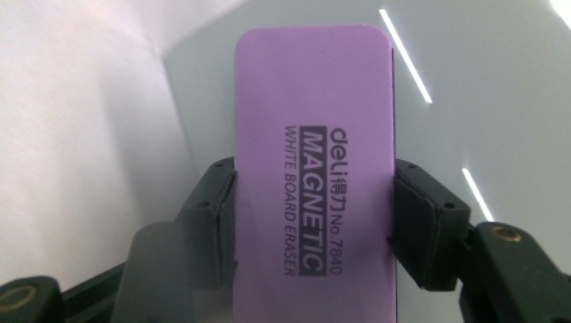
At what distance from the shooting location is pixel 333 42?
3.14 inches

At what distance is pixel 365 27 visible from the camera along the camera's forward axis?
3.13 inches

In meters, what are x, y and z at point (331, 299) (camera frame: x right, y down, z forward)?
(0.013, 0.036, 0.077)

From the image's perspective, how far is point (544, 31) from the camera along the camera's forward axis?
0.095m

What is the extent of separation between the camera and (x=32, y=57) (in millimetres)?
110

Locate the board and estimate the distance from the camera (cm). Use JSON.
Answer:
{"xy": [472, 86], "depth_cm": 10.2}

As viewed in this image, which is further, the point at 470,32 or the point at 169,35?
the point at 169,35

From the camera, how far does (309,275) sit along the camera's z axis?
7.7cm

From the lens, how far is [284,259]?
0.256 ft

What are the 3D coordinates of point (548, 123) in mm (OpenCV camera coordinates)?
(86, -13, 94)

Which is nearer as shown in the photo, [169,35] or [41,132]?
[41,132]

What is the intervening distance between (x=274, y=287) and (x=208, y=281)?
0.064ft

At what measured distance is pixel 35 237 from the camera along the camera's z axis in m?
0.092

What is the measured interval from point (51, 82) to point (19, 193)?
44 millimetres

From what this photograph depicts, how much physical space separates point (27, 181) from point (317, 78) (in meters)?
0.099

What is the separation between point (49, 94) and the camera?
4.30 inches

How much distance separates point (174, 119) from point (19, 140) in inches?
2.33

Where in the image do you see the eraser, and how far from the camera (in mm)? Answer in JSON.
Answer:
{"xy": [313, 167], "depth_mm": 79}

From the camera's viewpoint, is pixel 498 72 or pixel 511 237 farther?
pixel 498 72
